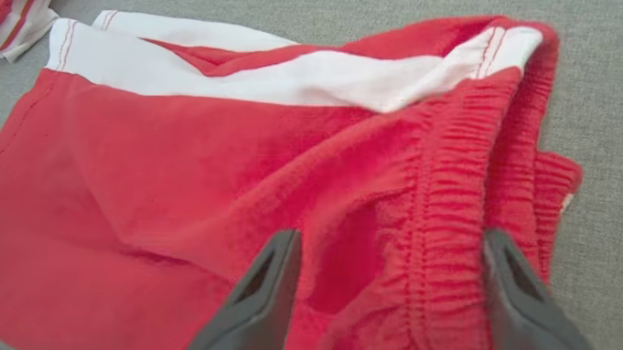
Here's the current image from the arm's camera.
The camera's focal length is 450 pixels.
Input: distance camera the point at (352,93)
(Unit: mm) No need to be exact.
Output: 155 millimeters
Input: Find the distance between the point at (153,116) and the point at (352,93). (Unit: mm) No need to be exact.
Output: 94 millimeters
Input: Given 70 millimeters, is the point at (616,239) nearer the camera than that? Reply YES or NO.
Output: NO
Input: Based on this photo, what's the distance between the point at (616,239) and the point at (208,153) in mm? No need to be exact.
Output: 147 millimeters
Input: Estimate the camera's range to the point at (553,8). (Unit: mm) No need to be exact.
Output: 176 millimeters
Input: How much distance lies between the point at (287,87) and the point at (553,8), point to point in mm? No need to be exact.
Output: 116 millimeters
Input: camera distance: the point at (513,282) less than the point at (153,116)? Reply YES or NO.
Output: YES
Input: What's the distance from my viewpoint to the point at (287,87) in mm? No need to be exact.
Output: 176 millimeters
